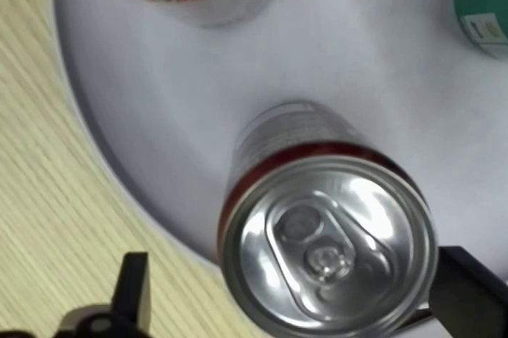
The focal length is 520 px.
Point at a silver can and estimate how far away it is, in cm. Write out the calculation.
Position in the image: (326, 225)
Endpoints: (248, 316), (385, 156)
Apparent span = √((385 − 248)² + (316 − 156)²) = 211 px
Actual span ≈ 5.5 cm
Distance from the camera = focal length × actual span / apparent span = 520 × 5.5 / 211 = 13.6 cm
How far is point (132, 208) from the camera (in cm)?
24.8
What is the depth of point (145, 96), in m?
0.227
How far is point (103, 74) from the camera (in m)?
0.223
